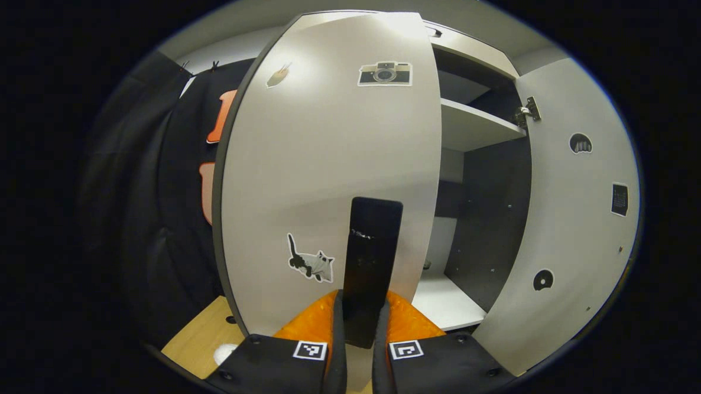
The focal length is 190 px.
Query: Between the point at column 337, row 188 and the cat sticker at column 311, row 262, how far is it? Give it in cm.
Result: I'd say 6.3cm.
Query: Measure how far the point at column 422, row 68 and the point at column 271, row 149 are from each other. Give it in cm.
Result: roughly 13.9cm
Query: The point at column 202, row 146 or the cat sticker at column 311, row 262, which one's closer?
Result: The cat sticker at column 311, row 262 is in front.
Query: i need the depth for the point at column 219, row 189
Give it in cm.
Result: Around 12.7cm.
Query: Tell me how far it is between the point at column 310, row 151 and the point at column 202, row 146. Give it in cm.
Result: Approximately 33.6cm.
